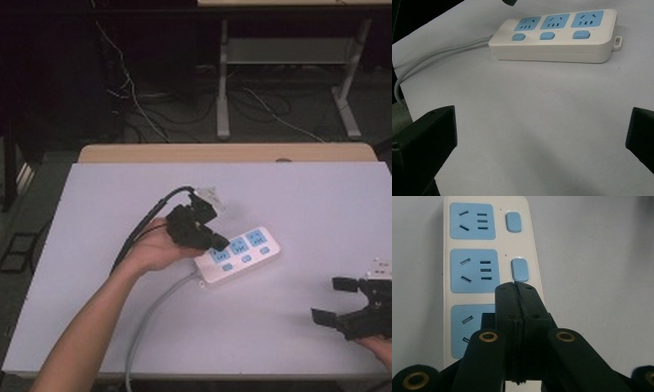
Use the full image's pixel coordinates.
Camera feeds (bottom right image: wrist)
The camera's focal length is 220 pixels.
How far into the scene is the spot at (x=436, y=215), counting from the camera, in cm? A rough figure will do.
19 cm.
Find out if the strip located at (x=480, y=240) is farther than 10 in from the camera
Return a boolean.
False
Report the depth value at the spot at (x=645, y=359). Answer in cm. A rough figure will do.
20 cm.
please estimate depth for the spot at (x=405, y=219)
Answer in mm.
182 mm.
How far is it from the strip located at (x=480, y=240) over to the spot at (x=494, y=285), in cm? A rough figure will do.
4 cm.
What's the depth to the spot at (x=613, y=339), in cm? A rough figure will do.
20 cm.
